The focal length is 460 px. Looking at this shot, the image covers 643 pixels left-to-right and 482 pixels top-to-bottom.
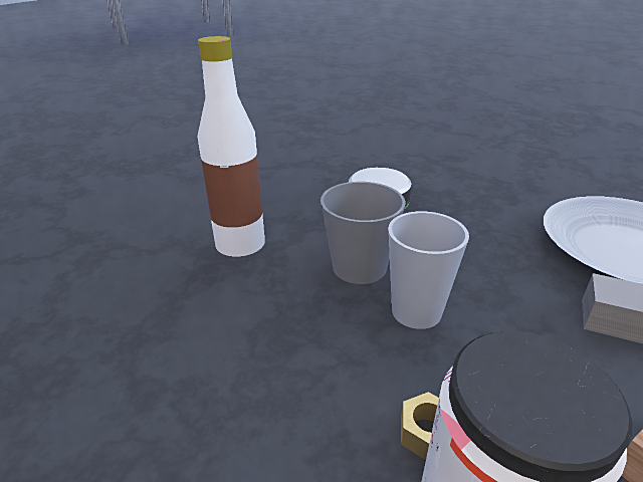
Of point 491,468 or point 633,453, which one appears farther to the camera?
point 633,453

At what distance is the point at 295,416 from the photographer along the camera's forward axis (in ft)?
1.17

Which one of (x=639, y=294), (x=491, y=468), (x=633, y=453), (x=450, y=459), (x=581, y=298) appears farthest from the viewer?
(x=581, y=298)

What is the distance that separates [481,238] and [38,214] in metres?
0.58

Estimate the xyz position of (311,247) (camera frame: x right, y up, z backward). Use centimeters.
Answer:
(-1.1, -0.8, -54.9)

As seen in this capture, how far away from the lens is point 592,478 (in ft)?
0.64

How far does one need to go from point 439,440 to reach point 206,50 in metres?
0.38

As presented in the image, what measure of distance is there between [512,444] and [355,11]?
7.909ft

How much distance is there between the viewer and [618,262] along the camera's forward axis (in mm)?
512

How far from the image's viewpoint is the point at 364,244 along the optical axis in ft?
1.48

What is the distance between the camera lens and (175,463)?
1.066 feet

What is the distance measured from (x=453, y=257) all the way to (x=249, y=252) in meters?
0.25

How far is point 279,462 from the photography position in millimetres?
325

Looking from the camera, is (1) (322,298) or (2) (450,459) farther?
(1) (322,298)

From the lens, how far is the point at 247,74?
1242mm

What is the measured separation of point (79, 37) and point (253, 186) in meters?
1.65

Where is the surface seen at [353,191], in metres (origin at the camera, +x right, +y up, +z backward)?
(0.035, 0.055, -0.505)

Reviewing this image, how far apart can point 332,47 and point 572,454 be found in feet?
5.03

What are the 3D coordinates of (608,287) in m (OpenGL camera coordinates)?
(0.269, -0.044, -0.429)

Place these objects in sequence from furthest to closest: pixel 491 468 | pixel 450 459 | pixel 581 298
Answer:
pixel 581 298
pixel 450 459
pixel 491 468

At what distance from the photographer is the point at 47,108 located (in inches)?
39.62

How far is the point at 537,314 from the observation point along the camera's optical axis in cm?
44.9

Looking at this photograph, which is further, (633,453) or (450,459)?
(633,453)
